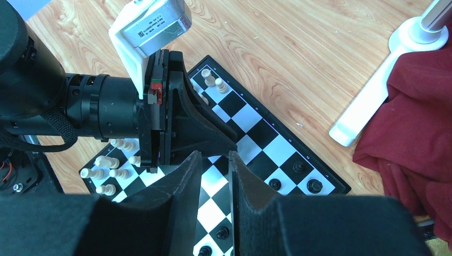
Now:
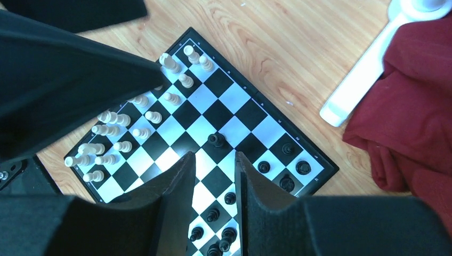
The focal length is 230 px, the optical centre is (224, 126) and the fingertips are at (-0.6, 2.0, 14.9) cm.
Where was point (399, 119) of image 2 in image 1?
[407, 138]
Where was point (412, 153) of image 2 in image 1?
[424, 170]
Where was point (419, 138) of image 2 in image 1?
[429, 156]
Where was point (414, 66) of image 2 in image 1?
[417, 88]
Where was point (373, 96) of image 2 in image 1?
[380, 118]
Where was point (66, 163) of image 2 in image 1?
[82, 174]
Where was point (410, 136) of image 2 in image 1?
[420, 154]
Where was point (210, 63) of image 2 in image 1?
[225, 86]
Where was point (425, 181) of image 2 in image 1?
[439, 192]
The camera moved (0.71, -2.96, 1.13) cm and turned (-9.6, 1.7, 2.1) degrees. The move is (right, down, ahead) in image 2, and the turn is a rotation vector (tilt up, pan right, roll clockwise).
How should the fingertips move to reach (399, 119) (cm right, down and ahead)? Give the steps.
Same point in image 1: (407, 138)
Lens distortion: small
Corrected for the turn = (407, 138) rotated by (9.6, -1.7, -2.1) degrees = (397, 93)
Shift in y = 93 - 119 = -26 px
Pixels from centre = 93 - 126 = -33 px
Depth = (focal length · move down - pixels from centre · move ahead) / shift = (230 · (-2.96) - (-33) · 1.13) / (-26) = (-680.8 - (-37.29)) / (-26) = -643.51 / (-26) = 24.8 cm
Right of the camera ≈ 19.2 cm
Down from the camera ≈ -0.7 cm
From the fingertips = (right, down, depth) - fingertips = (19.2, -0.7, 24.8) - (-0.6, 2.0, 14.9) = (19.8, -2.7, 9.9) cm
Would the fingertips close on that exact spot? no
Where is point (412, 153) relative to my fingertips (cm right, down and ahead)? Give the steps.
Same point in image 1: (424, 170)
Lens distortion: small
Corrected for the turn = (424, 170) rotated by (9.6, -1.7, -2.1) degrees = (410, 123)
Shift in y = 123 - 153 = -30 px
Pixels from centre = 123 - 126 = -3 px
Depth = (focal length · move down - pixels from centre · move ahead) / shift = (230 · (-2.96) - (-3) · 1.13) / (-30) = (-680.8 - (-3.39)) / (-30) = -677.41 / (-30) = 22.6 cm
Right of the camera ≈ 18.7 cm
Down from the camera ≈ 2.7 cm
From the fingertips = (right, down, depth) - fingertips = (18.7, 2.7, 22.6) - (-0.6, 2.0, 14.9) = (19.3, 0.7, 7.7) cm
Would the fingertips close on that exact spot? no
